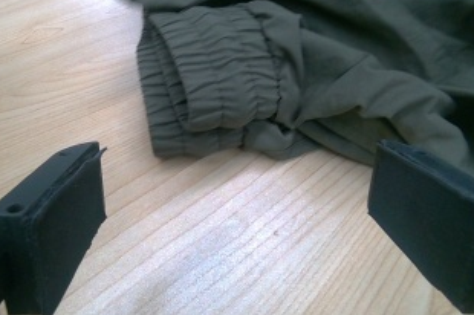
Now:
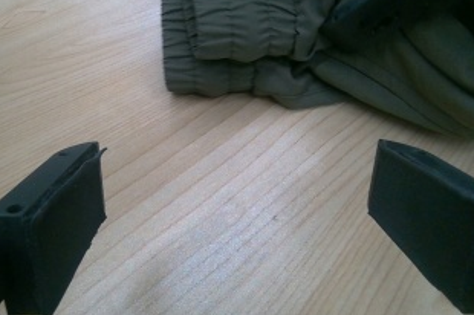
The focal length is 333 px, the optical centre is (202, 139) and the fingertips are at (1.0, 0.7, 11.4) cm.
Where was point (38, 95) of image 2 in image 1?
[55, 108]
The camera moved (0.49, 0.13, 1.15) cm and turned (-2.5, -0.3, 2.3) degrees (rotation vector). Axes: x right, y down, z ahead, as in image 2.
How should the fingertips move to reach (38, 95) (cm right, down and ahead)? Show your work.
Same point in image 1: (55, 108)
Lens distortion: small
Without the rotation = (55, 108) rotated by (2.5, 0.3, -2.3) degrees = (55, 99)
Shift in x = 55 - 38 = 17 px
Pixels from centre = 55 - 202 = -147 px
Depth = (focal length * move right - pixels from centre * move ahead) / shift = (333 * 0.49 - (-147) * 1.15) / 17 = (163.17 - (-169.05)) / 17 = 332.22 / 17 = 19.5 cm
Right of the camera = (x - centre x) * depth / focal length = (38 - 202) * 19.5 / 333 = -9.6 cm
Down from the camera = (y - centre y) * depth / focal length = (95 - 139) * 19.5 / 333 = -2.6 cm
From the fingertips = (right, down, depth) - fingertips = (-9.6, -2.6, 19.5) - (1.0, 0.7, 11.4) = (-10.6, -3.3, 8.1) cm
Between the fingers? no
